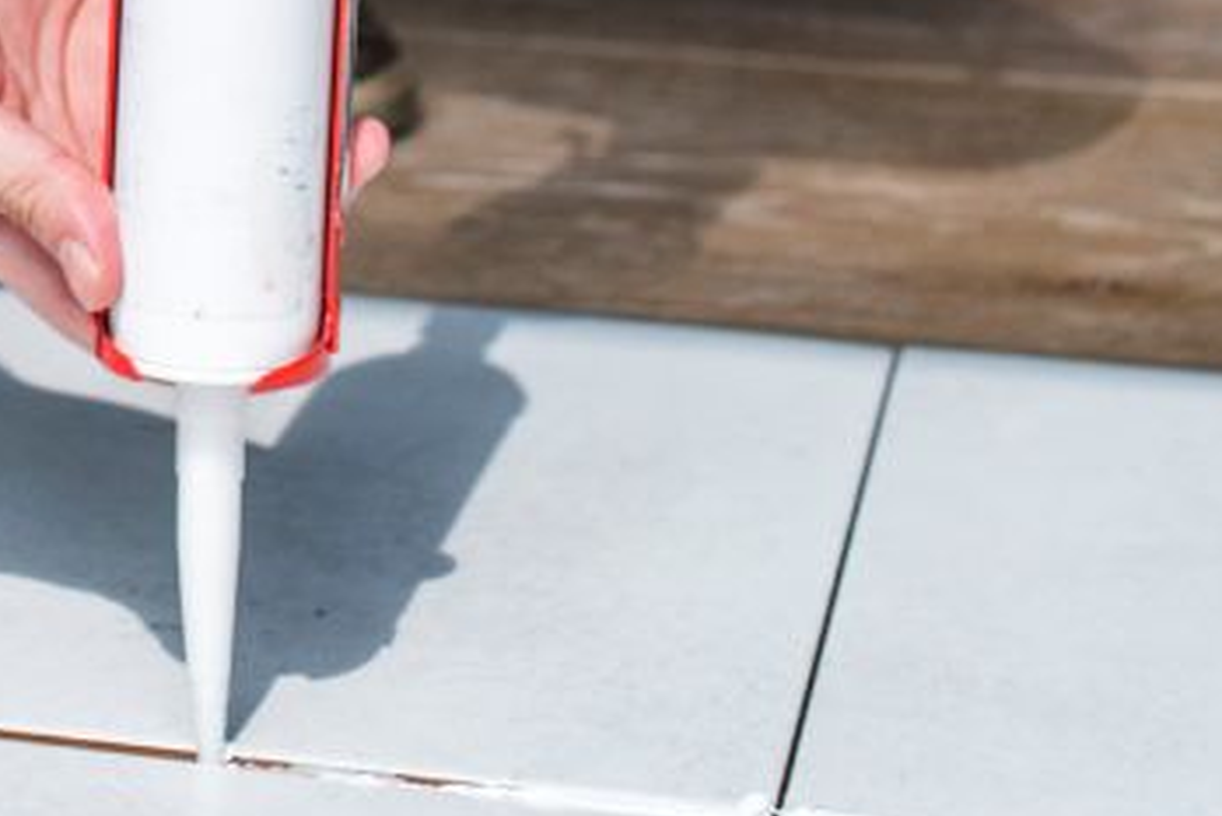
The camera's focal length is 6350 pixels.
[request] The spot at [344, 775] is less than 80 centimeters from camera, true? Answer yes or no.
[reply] No
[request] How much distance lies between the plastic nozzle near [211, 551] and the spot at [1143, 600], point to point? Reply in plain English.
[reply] approx 24 centimeters
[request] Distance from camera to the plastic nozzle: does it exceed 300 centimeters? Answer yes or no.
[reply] No
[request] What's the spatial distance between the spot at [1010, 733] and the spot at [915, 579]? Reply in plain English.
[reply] They're about 7 centimeters apart.
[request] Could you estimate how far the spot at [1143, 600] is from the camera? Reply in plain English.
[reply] About 150 centimeters from the camera.
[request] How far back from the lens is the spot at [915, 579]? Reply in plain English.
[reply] That's 151 centimeters.
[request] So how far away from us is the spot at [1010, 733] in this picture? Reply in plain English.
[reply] Roughly 145 centimeters.
